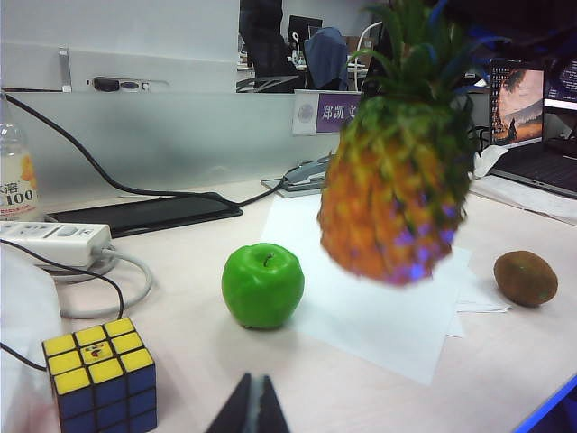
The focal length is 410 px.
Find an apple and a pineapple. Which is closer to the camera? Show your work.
Apple: at (263, 279), depth: about 36.4 cm
Pineapple: at (391, 214), depth: about 25.9 cm
Depths: 25.9 < 36.4
Closer: pineapple
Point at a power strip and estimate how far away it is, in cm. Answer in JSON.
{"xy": [70, 244], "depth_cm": 43.1}
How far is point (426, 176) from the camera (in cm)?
25.4
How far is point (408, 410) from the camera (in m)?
0.321
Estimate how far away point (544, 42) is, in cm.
27.2
